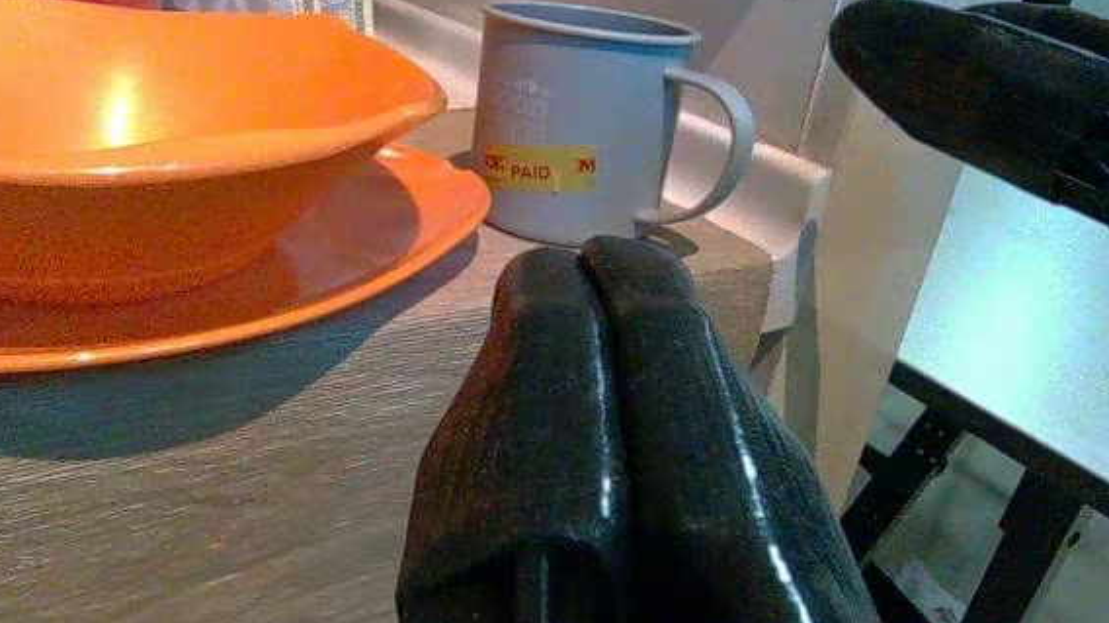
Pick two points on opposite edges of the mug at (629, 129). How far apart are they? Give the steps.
Actual size: about 9.8 cm
Edge pixels: (477, 116), (753, 141)
Apparent size = sqrt((753 - 477)^2 + (141 - 116)^2) = 277 px
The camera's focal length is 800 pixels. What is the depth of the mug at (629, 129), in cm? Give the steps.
Depth = focal length * actual size / apparent size = 800 * 9.8 / 277 = 28.3 cm
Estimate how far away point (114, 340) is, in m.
0.178
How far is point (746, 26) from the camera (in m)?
0.333
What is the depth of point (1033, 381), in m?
0.387
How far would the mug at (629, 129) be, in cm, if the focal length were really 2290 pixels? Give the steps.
Depth = focal length * actual size / apparent size = 2290 * 9.8 / 277 = 81.0 cm
